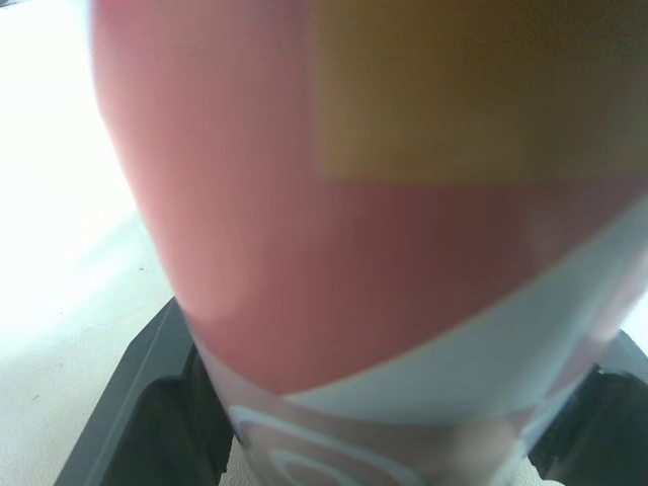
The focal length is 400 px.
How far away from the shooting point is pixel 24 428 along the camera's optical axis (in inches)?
3.61

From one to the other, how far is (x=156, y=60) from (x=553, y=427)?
0.082m

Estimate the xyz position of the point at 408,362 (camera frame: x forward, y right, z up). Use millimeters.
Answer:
(58, 12, -18)

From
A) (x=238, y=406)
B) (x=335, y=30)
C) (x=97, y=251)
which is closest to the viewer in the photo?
(x=335, y=30)

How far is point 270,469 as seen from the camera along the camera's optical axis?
67mm

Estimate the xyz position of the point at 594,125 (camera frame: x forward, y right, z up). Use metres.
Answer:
(0.045, 0.031, 0.013)

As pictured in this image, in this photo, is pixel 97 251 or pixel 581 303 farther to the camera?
pixel 97 251

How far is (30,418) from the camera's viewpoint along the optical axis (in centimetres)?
9.3

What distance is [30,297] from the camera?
115 mm

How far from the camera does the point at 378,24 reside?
0.131 feet

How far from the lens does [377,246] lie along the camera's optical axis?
0.050 metres

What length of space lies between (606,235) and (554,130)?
0.063ft

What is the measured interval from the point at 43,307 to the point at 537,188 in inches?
4.97

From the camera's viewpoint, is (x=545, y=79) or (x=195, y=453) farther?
(x=195, y=453)

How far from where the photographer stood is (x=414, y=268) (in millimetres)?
51

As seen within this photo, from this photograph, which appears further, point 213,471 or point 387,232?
point 213,471

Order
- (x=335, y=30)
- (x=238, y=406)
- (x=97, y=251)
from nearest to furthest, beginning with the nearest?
(x=335, y=30), (x=238, y=406), (x=97, y=251)

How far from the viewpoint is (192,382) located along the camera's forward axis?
6.3cm

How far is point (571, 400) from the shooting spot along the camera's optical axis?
63 mm

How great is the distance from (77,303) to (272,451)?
82 mm

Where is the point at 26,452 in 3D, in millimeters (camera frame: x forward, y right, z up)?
(88, -66, -47)

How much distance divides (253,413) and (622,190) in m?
0.060

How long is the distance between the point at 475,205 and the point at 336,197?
0.054 feet
